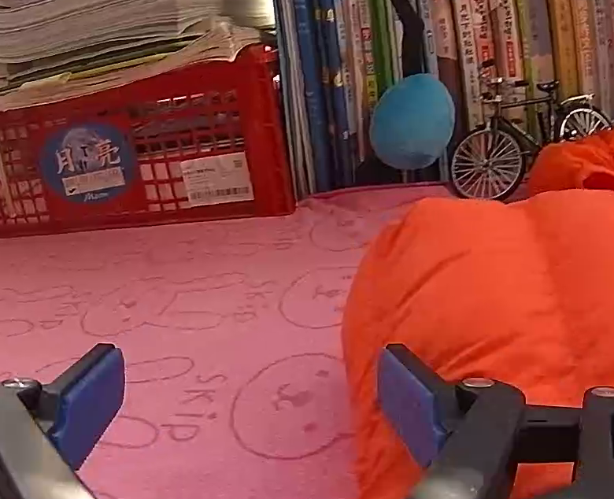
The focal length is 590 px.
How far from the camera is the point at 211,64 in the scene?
445 mm

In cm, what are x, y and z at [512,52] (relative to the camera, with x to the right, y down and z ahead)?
(17.8, -16.5, 46.2)

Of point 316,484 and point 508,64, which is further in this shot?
point 508,64

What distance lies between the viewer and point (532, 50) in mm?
486

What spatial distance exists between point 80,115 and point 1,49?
0.09 m

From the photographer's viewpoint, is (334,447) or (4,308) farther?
(4,308)

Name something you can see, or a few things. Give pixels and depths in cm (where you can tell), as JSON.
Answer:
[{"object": "toy bicycle", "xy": [523, 146]}, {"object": "red crate", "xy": [115, 160], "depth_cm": 49.6}]

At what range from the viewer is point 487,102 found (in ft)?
1.51

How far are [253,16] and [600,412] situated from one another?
46.4cm

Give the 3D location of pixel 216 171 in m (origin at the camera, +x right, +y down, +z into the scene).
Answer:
(-0.075, -0.065, 0.484)

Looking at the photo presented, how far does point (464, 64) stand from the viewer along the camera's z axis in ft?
1.54

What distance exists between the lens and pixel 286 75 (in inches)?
18.09

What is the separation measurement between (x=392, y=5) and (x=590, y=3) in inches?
7.15

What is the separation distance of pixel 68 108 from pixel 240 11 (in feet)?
0.57

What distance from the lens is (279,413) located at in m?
0.25

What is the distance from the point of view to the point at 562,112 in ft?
1.51

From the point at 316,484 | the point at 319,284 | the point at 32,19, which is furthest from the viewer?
the point at 32,19

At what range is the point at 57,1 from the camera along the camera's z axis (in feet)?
1.33
